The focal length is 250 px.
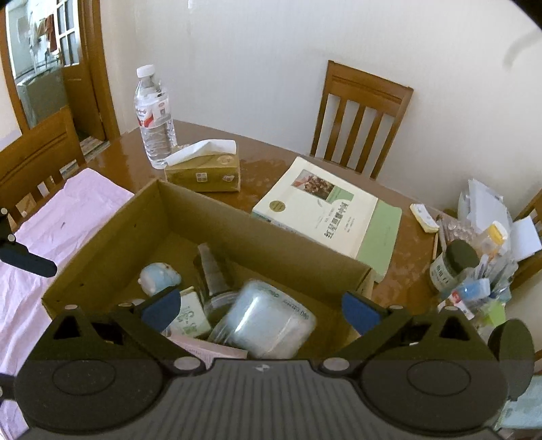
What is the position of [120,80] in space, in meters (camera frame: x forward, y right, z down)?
(1.468, -1.104, -1.193)

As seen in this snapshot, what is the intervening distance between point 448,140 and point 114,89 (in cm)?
226.4

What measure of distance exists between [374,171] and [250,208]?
898 mm

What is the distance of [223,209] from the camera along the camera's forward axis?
28.5cm

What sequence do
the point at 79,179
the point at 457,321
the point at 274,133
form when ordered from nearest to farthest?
the point at 457,321
the point at 79,179
the point at 274,133

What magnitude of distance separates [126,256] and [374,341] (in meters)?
0.319

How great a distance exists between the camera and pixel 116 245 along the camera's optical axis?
27.7 cm

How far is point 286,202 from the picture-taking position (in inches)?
16.61

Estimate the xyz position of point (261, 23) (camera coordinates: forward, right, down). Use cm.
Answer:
(87.1, 0.0, -97.0)

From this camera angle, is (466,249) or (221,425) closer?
(221,425)

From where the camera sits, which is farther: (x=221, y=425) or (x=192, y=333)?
(x=192, y=333)

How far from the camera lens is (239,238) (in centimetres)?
30.6

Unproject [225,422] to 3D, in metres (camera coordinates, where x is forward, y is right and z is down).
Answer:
(0.036, -0.007, 0.035)

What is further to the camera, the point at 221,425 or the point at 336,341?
the point at 336,341

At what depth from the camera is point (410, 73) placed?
0.753m

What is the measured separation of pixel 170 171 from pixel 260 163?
0.640 ft

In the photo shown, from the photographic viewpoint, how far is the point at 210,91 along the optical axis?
126.5cm

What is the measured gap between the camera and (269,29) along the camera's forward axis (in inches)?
34.76

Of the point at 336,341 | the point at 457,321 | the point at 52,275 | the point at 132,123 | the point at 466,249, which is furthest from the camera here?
the point at 132,123

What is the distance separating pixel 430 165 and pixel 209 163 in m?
1.064

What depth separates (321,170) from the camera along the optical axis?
1.547 ft

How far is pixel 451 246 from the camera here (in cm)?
31.5

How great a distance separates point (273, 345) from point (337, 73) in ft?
3.575
